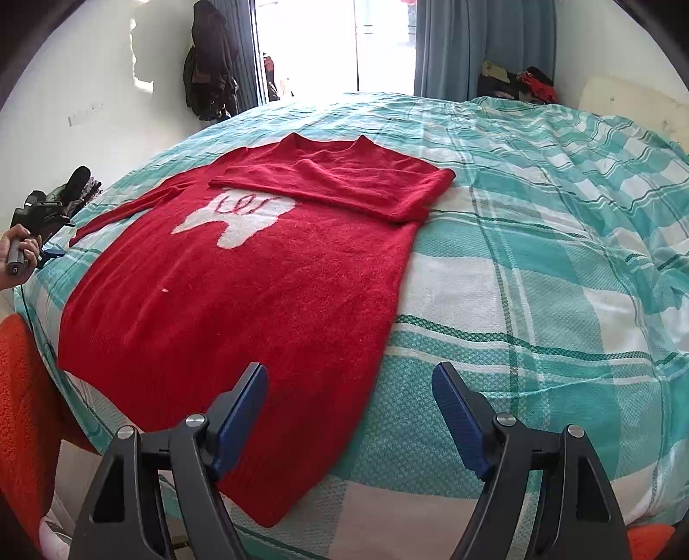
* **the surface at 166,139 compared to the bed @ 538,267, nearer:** bed @ 538,267
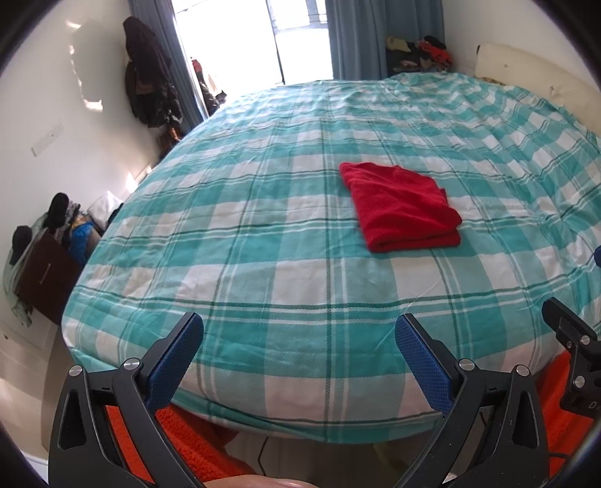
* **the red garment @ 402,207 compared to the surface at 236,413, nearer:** surface at 236,413
